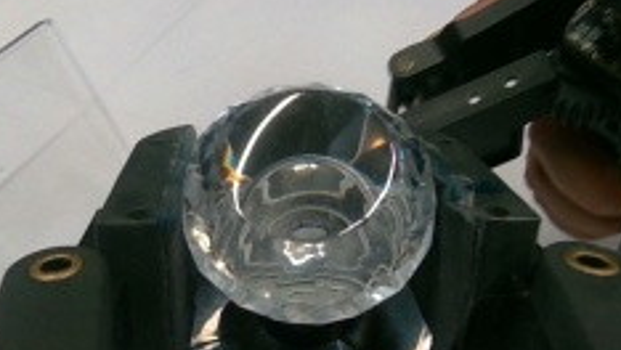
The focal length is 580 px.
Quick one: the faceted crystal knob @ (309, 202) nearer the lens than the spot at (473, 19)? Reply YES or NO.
YES
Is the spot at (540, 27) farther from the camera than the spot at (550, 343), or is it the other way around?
the spot at (540, 27)
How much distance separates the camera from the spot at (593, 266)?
approx. 80 mm
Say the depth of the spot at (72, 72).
approx. 242 mm
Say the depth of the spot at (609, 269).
approx. 78 mm
